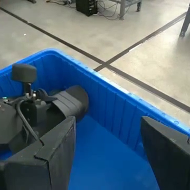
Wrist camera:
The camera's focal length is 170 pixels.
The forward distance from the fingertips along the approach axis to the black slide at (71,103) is 35cm.
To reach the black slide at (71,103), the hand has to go left.
